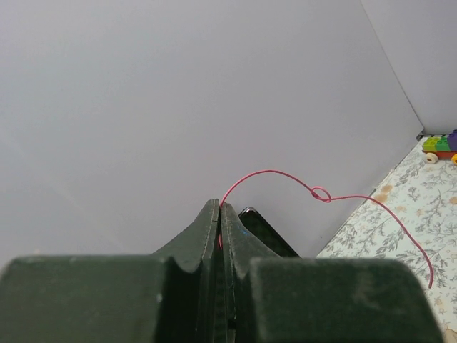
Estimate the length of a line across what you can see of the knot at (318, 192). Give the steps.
Real size ≈ 5.8 cm
Edges: (311, 190), (331, 198)
Size in the image = sqrt((331 - 311)^2 + (198 - 190)^2) = 22 px
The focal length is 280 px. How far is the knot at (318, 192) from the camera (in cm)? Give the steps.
Depth = focal length * real size / size in the image = 280 * 5.8 / 22 = 73.8 cm
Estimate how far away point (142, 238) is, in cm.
58.6
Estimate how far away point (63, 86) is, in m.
0.510
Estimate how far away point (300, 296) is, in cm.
3.1
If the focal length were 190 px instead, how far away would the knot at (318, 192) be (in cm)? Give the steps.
Depth = focal length * real size / size in the image = 190 * 5.8 / 22 = 50.1 cm
